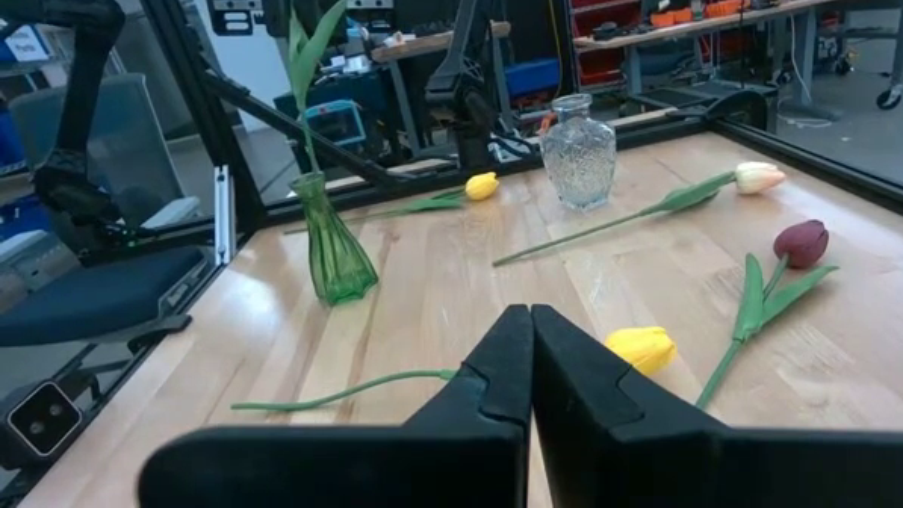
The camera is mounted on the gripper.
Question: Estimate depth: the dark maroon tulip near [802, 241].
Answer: 38.6 cm

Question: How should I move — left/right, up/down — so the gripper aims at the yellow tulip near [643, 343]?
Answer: 8.8 cm to the right and 11.4 cm down

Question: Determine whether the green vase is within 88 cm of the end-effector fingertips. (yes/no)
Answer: yes

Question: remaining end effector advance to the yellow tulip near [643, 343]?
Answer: 16.7 cm

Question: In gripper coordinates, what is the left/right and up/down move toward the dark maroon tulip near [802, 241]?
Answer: 24.1 cm to the right and 8.2 cm down

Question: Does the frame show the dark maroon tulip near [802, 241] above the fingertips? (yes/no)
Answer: yes

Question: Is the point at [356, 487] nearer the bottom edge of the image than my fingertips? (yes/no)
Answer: yes

